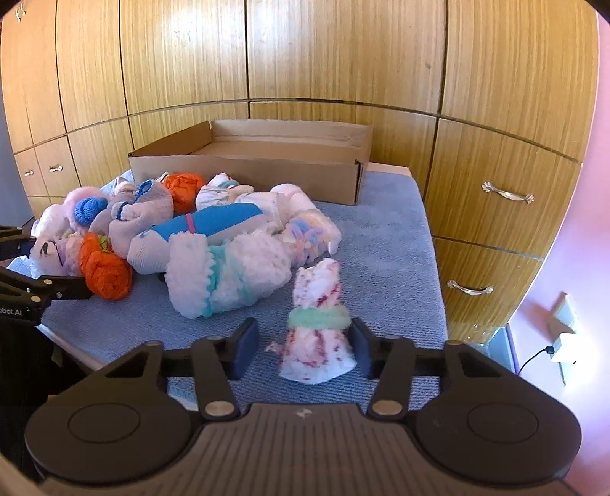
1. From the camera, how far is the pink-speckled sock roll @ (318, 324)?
0.117 m
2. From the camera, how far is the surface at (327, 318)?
0.118 m
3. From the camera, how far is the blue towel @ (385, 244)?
0.231 m
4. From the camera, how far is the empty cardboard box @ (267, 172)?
0.283 m
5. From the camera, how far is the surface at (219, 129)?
0.484 m
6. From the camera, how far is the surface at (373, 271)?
0.205 m
